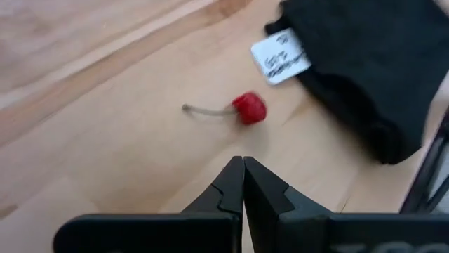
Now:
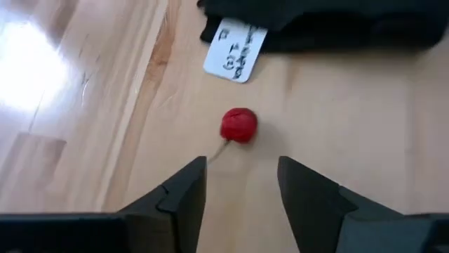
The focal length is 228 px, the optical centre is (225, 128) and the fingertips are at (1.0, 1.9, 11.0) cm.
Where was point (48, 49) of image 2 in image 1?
out of view
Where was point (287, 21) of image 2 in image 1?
[332, 72]
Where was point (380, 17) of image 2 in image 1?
[383, 119]
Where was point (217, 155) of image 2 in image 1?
[214, 115]
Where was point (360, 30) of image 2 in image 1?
[364, 118]
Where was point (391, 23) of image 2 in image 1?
[383, 129]
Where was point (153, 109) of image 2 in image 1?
[190, 38]
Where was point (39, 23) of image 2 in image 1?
out of view
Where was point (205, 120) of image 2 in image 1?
[224, 84]
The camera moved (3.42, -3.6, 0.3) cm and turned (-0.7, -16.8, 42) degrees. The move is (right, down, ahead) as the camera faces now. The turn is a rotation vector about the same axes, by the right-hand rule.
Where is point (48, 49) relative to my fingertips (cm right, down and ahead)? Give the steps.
Same point in image 1: out of view, so can't triangulate
Depth by eye ≈ 19.4 cm
Right of the camera ≈ -15.3 cm
Down from the camera ≈ -6.8 cm
From the fingertips = (right, down, depth) − fingertips = (-15.3, -6.8, 19.4) − (1.0, 1.9, 11.0) = (-16.3, -8.7, 8.4) cm
Would closing now pinch that exact spot? no
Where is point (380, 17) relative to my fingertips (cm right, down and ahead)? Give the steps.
Same point in image 1: (383, 119)
Lens distortion: small
Without the rotation = (383, 119) rotated by (0.7, 16.8, -42) degrees = (437, -47)
Parallax in y = -47 − 17 = -64 px
Pixels from centre = -47 − 128 = -175 px
Depth = (focal length × move down − pixels from centre × move ahead) / parallax = (228 × (-3.6) − (-175) × 0.3) / (-64) = (-820.8 − (-52.5)) / (-64) = -768.3 / (-64) = 12.0 cm
Right of the camera ≈ 8.3 cm
Down from the camera ≈ -5.9 cm
From the fingertips = (right, down, depth) − fingertips = (8.3, -5.9, 12.0) − (1.0, 1.9, 11.0) = (7.3, -7.8, 1.0) cm
Would closing now pinch that exact spot? no
